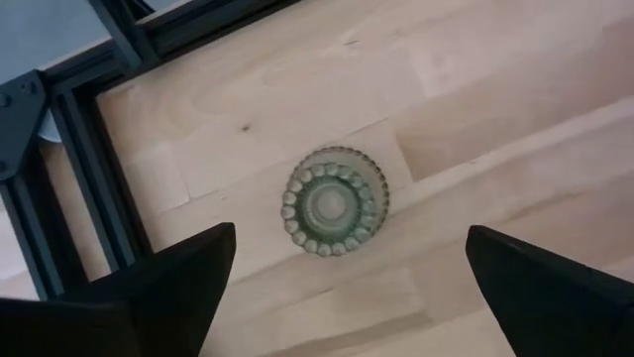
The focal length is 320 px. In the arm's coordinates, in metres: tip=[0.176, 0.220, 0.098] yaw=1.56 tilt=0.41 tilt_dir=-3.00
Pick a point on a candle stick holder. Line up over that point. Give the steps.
Candle stick holder: at (333, 201)
Where the gripper would land: (348, 231)
Offset right in the picture ≈ -0.006 m
Offset up in the picture ≈ 0.012 m
Picture right, in the arm's axes = (cos(yaw), sin(yaw)) = (cos(1.56), sin(1.56)) = (0.011, 1.000)
Picture up, in the arm's axes = (-sin(yaw), cos(yaw)) = (-1.000, 0.011)
Move = offset right × picture right + offset up × picture up = -0.006 × (0.011, 1.000) + 0.012 × (-1.000, 0.011) = (-0.012, -0.006) m
Target = tip + move = (0.176, 0.220) + (-0.012, -0.006) = (0.164, 0.214) m
Length of the move = √((-0.012)² + (-0.006)²) = 0.013 m
Already lined up (within 0.02 m)? 0.013 < 0.02, so yes
